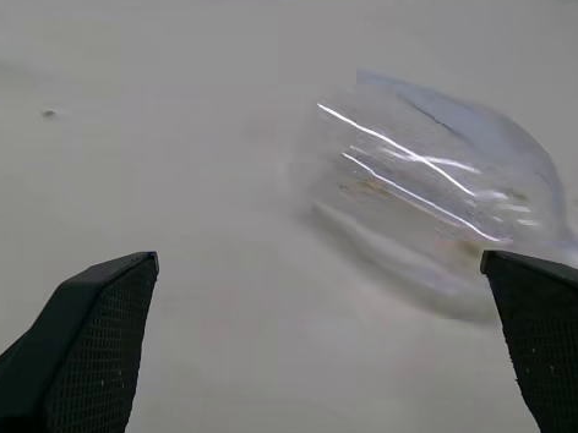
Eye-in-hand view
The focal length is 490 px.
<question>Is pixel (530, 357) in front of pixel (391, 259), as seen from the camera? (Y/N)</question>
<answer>Y</answer>
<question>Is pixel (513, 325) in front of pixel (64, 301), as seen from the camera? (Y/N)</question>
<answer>N</answer>
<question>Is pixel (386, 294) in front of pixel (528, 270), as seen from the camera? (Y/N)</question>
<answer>N</answer>
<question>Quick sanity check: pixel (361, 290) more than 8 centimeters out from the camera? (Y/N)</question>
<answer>Y</answer>
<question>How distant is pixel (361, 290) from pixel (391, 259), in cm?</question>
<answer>Approx. 2.2 centimeters</answer>
